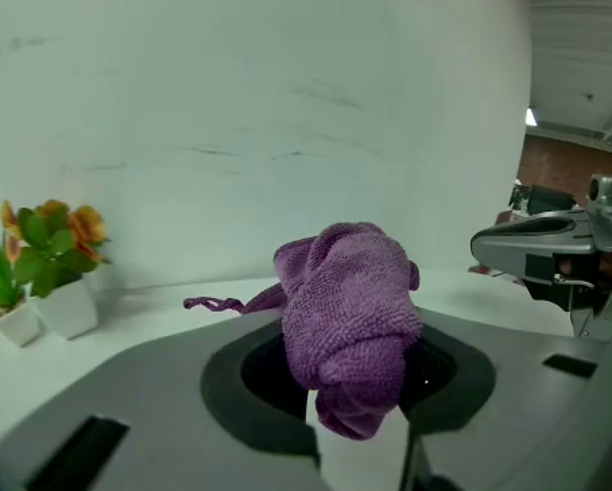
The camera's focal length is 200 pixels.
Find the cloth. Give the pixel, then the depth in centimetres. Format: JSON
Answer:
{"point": [345, 313], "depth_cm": 7.0}
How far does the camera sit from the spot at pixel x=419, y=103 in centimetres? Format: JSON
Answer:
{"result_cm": 29.9}
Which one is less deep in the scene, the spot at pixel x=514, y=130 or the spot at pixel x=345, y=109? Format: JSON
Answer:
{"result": "spot at pixel x=345, y=109"}
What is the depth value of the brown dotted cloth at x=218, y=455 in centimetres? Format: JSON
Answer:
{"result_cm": null}
